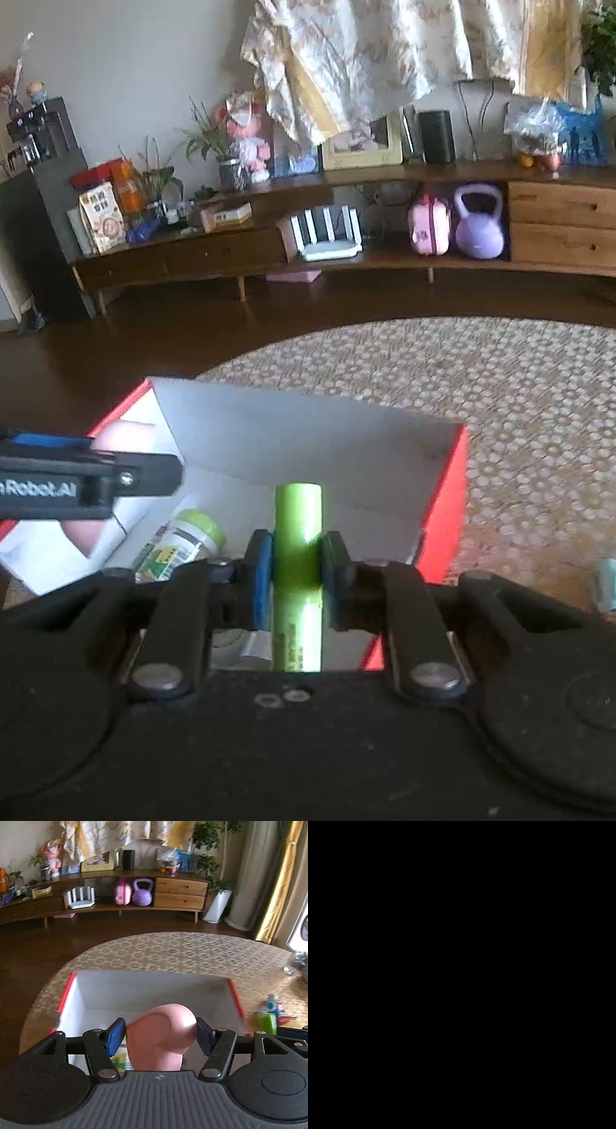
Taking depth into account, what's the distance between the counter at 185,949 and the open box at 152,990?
26.5 cm

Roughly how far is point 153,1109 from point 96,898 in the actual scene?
190.4 cm

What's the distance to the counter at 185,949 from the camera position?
53.6 cm

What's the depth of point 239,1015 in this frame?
24.4 cm

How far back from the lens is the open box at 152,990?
31.5 cm

